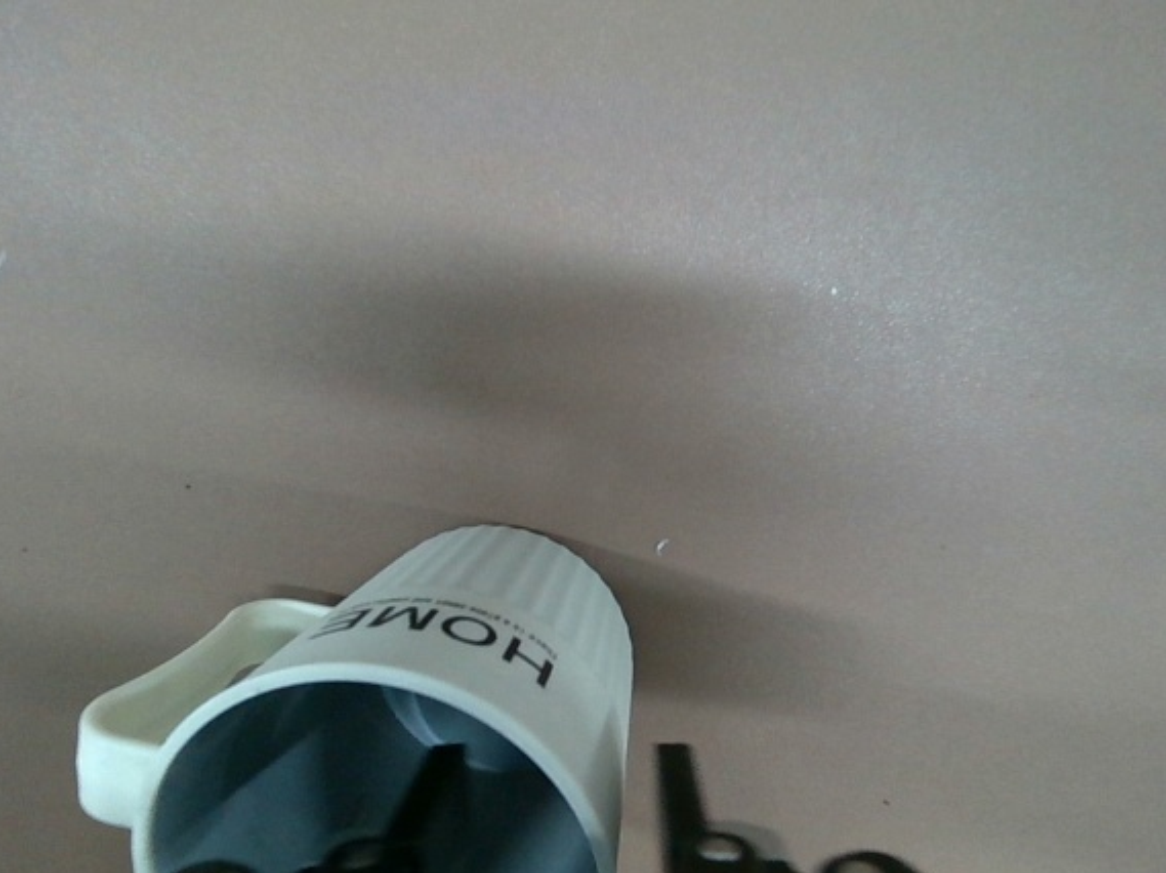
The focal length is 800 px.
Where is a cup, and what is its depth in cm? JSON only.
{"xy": [273, 746], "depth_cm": 16.8}
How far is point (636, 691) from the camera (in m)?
0.223
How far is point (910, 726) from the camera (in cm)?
21.6
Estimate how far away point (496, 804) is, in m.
0.188
